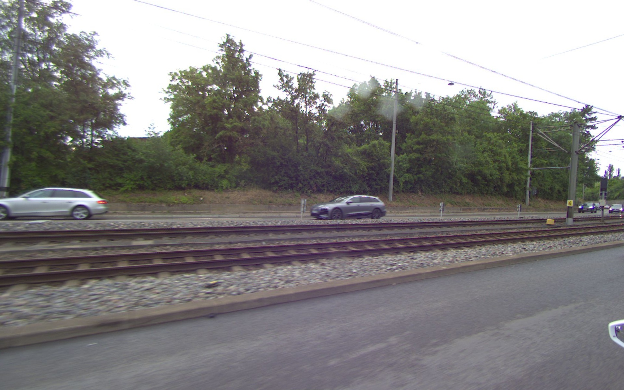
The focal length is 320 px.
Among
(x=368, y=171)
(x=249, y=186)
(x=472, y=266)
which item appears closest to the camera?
(x=472, y=266)

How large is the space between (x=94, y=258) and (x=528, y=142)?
53517 millimetres

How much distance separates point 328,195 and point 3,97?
2149 centimetres

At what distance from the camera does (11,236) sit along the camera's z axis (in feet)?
25.7

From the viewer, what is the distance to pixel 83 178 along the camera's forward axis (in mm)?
19763

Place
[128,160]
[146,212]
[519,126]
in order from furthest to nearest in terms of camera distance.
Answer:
1. [519,126]
2. [128,160]
3. [146,212]

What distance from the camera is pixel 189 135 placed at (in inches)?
1145

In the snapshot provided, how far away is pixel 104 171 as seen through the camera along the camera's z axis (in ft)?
66.1

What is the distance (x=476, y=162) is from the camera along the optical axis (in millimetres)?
38865

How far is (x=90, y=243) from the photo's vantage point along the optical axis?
24.8 ft

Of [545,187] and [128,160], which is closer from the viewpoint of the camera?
[128,160]

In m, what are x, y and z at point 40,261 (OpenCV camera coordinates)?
(-5.34, 1.21, 6.23)

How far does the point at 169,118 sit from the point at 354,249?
32592 mm

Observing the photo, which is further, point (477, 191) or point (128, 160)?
point (477, 191)

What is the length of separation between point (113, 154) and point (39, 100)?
14.7ft

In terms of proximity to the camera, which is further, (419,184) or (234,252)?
(419,184)

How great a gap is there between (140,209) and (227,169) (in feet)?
22.4

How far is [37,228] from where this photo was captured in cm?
988

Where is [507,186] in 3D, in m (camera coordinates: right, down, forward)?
(26.14, -1.39, 43.35)

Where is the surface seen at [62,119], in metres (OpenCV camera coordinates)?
(-14.32, -4.27, 18.17)

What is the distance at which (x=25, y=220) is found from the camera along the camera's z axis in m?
12.4

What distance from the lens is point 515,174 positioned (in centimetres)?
4277

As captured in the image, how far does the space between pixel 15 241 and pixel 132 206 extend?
12444 mm
